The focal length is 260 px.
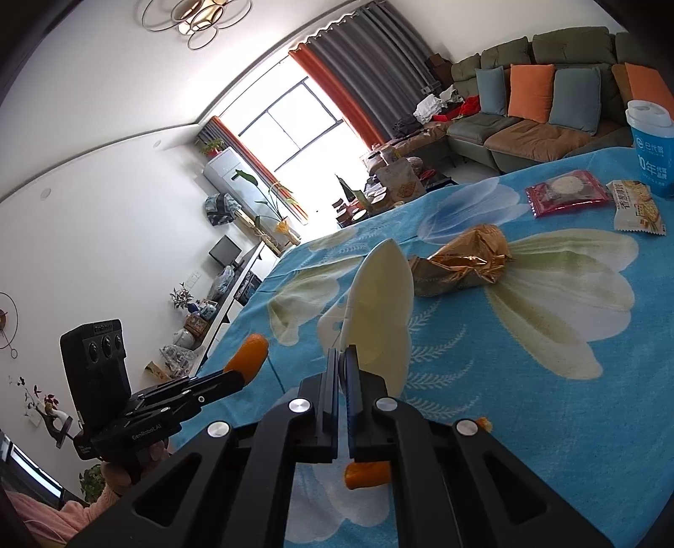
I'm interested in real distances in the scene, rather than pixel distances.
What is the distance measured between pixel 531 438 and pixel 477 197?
23.9 cm

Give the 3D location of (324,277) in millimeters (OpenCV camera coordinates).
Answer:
(-20, -20, 336)

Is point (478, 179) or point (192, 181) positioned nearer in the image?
point (478, 179)

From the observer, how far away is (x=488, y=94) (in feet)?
4.035

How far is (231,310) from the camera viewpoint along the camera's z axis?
2.086m

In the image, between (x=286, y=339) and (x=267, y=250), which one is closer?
(x=286, y=339)

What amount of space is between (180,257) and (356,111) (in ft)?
9.059

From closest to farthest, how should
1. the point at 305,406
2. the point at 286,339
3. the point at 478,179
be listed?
the point at 305,406 → the point at 286,339 → the point at 478,179

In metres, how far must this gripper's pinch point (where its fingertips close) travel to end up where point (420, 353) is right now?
0.063

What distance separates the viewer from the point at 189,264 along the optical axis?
2270 mm

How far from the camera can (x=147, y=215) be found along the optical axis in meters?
1.990

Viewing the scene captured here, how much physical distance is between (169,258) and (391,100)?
322.0 cm

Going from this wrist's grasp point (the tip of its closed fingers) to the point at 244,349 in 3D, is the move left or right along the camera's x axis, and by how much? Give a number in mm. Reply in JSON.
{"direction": "left", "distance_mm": 79}

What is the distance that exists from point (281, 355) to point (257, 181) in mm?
3330

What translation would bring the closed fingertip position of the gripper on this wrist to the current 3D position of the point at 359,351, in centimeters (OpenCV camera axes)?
(0.8, -0.9, -1.2)

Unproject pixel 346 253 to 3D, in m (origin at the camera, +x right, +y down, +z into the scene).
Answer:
(0.010, -0.052, 0.345)

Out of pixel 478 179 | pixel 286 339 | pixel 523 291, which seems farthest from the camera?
pixel 478 179

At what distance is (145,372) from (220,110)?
351.2 centimetres

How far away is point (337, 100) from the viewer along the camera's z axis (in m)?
2.708

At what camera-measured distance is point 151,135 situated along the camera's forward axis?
6.192ft

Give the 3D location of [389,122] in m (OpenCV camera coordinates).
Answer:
(0.653, -2.244, 2.856)

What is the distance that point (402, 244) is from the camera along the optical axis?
0.874ft

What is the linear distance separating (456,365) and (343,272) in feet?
0.650

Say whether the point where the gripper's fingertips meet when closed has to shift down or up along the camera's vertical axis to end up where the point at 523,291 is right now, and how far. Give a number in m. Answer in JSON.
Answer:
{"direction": "up", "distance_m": 0.037}

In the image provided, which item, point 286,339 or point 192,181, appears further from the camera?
point 192,181

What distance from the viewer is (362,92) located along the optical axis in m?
2.618

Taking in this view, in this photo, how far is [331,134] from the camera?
3292 mm
